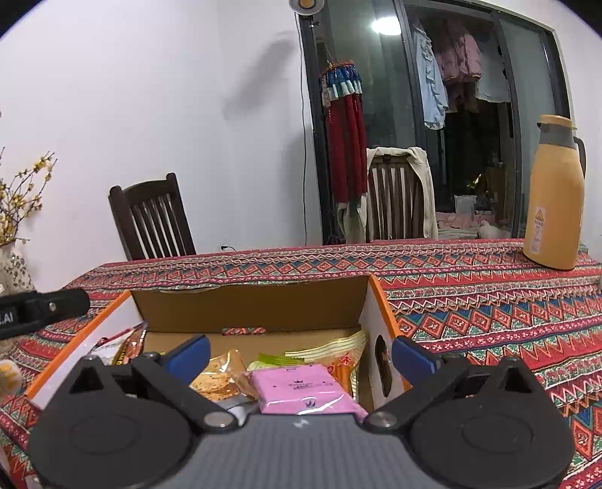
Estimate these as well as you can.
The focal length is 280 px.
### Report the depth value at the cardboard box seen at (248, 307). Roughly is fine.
about 13 in

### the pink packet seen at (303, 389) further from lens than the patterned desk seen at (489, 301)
no

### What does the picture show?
A robotic gripper is positioned in front of an open box of colorful packets on a table with a patterned red tablecloth.

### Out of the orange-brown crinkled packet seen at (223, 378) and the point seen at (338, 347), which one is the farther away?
the point seen at (338, 347)

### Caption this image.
Gripper over a box of packets

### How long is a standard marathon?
A standard marathon is about 42.2 kilometres long.

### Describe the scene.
A black gripper with blue pads reaches toward an open cardboard box of packaged items on a table covered with a red patterned cloth. A tan jug stands on the right and a vase of yellow flowers is on the left. Behind the table are two dark wooden chairs, a white wall and a sliding glass door with clothes hanging beyond it.

